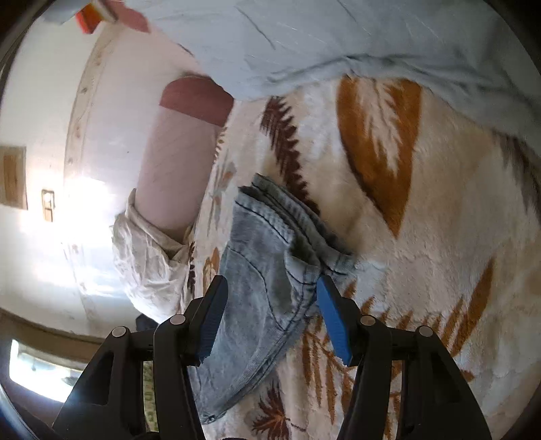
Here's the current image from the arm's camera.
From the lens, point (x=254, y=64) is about 23.1 cm away.
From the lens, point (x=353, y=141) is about 15.5 cm away.
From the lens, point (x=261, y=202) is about 21.2 cm away.
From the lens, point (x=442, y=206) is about 9.1 cm away.
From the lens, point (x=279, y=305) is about 15.8 cm away.
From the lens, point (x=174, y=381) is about 4.3 cm away.
